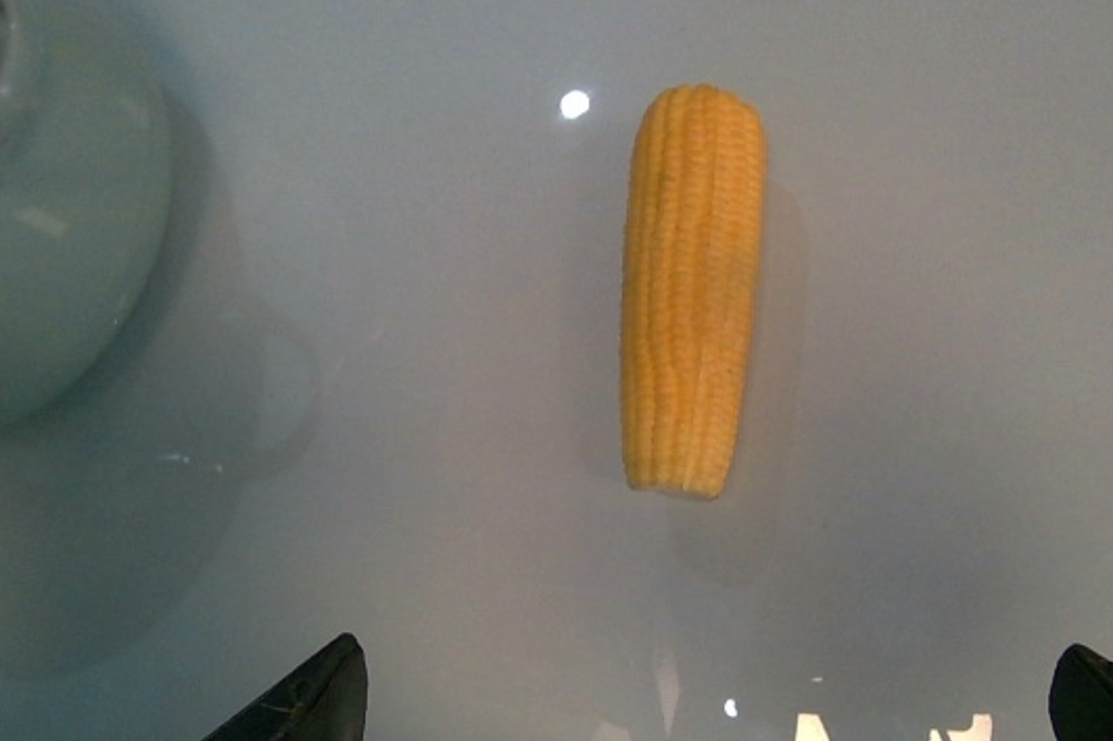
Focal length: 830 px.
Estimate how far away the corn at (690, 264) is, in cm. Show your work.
Real span ≈ 13.7 cm
Edges: (675, 492), (703, 83)
Span in pixels = √((703 − 675)² + (492 − 83)²) = 410 px
Depth = focal length × real span / span in pixels = 830 × 13.7 / 410 = 27.7 cm
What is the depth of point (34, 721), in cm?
37.8
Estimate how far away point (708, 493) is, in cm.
30.2
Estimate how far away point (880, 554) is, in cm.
31.3
